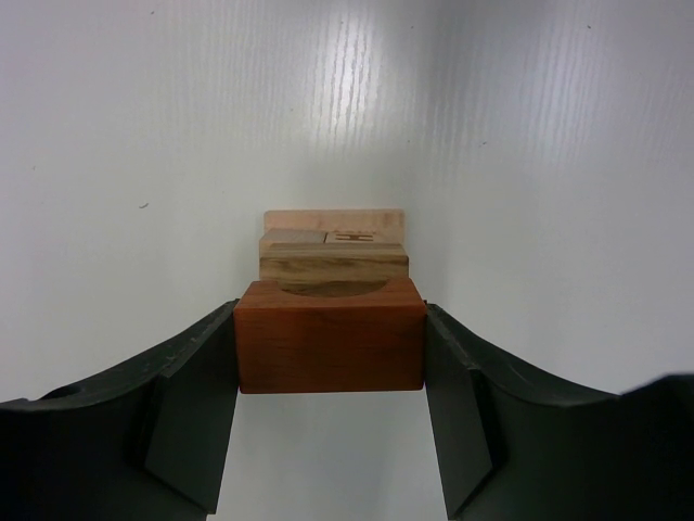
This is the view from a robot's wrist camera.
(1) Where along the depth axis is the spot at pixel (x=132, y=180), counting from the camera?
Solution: Seen from the camera, the spot at pixel (x=132, y=180) lies at a depth of 23.3 centimeters.
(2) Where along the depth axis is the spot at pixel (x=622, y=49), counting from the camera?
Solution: Seen from the camera, the spot at pixel (x=622, y=49) lies at a depth of 21.7 centimeters.
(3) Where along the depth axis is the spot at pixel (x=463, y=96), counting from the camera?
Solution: Seen from the camera, the spot at pixel (x=463, y=96) lies at a depth of 22.3 centimeters.
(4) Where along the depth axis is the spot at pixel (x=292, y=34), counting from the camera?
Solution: Seen from the camera, the spot at pixel (x=292, y=34) lies at a depth of 21.6 centimeters.
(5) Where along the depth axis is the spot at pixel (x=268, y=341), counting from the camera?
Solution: Seen from the camera, the spot at pixel (x=268, y=341) lies at a depth of 13.2 centimeters.
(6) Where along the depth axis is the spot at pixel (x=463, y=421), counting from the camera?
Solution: Seen from the camera, the spot at pixel (x=463, y=421) lies at a depth of 9.3 centimeters.
